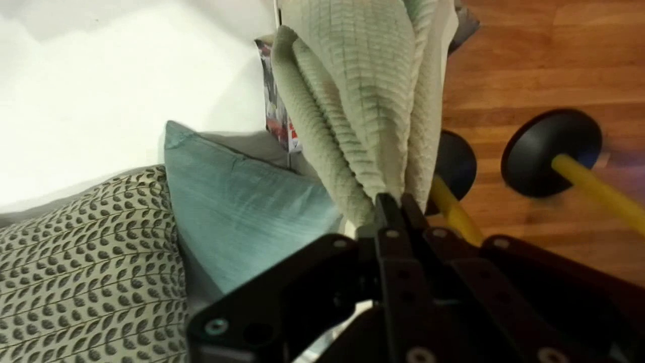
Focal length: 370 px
point 240,274 distance from viewpoint (inches):
23.7
the seat @ 203,279 distance from viewpoint (inches):
25.9
point 201,163 distance from viewpoint (inches):
24.8
